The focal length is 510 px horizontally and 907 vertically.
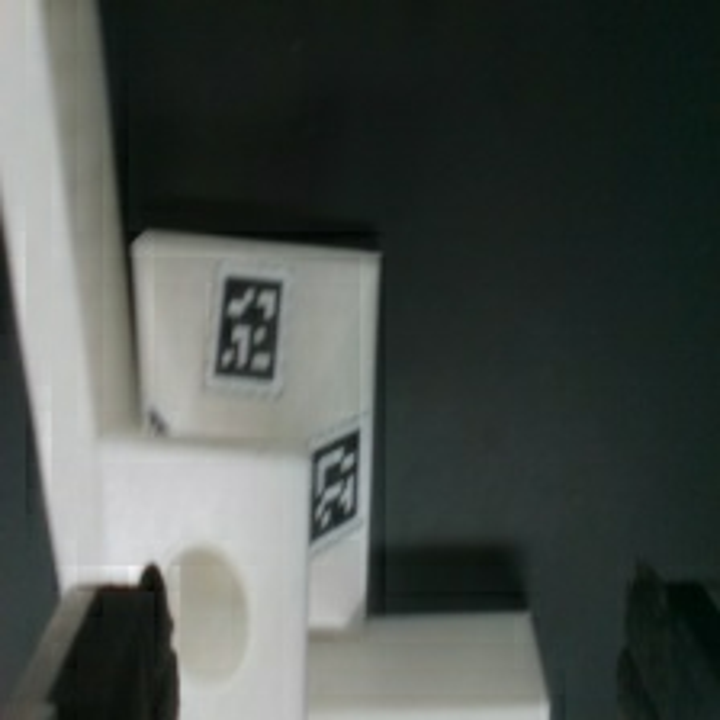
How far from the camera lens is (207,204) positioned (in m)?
0.179

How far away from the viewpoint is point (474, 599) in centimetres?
20.6

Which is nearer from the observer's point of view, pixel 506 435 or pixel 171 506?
pixel 171 506

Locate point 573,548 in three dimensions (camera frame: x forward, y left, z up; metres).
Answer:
(0.200, -0.082, -0.043)

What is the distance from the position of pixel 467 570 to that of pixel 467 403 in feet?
0.134

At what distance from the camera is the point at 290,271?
0.568 ft

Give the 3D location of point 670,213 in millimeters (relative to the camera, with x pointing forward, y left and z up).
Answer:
(173, -104, 27)

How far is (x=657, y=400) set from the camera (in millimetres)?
186

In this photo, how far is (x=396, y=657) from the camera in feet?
0.648

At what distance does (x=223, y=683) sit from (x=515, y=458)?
4.47 inches

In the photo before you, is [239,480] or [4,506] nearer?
[239,480]

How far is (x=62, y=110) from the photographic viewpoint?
0.147m

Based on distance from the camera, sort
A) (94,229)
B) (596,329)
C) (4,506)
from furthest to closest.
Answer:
(4,506)
(596,329)
(94,229)

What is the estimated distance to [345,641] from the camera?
0.203 metres

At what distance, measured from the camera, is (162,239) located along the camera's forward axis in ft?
0.580

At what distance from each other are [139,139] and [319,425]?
8.3 cm

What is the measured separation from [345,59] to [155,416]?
0.311 feet

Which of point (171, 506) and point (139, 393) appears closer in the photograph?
point (171, 506)

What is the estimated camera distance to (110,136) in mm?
172

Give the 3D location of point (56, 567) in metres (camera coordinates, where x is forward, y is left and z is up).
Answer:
(0.213, 0.129, -0.050)

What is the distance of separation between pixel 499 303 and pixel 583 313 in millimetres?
29

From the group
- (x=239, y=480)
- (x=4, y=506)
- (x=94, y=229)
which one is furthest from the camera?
(x=4, y=506)

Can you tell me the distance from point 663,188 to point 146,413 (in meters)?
0.184
